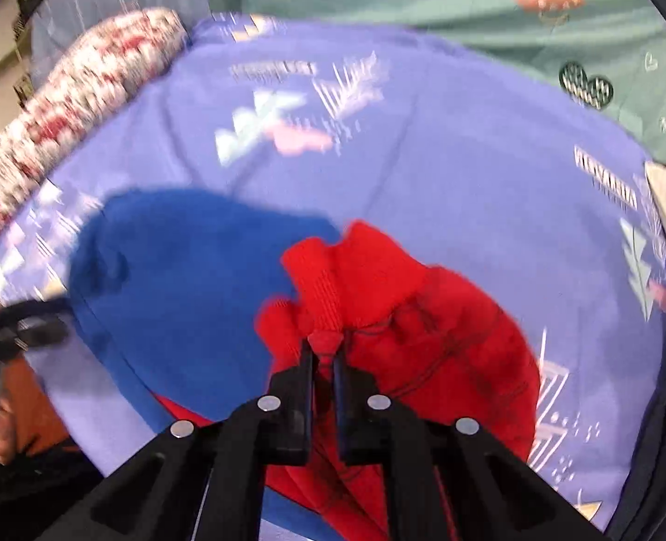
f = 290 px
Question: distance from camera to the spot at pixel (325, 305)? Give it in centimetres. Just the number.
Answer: 11.4

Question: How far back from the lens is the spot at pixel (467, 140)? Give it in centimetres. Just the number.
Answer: 31.2

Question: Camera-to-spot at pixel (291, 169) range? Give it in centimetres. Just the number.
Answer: 29.7

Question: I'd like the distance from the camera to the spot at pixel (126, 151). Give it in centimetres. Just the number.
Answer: 34.6

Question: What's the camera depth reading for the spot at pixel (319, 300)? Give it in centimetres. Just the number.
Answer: 11.5

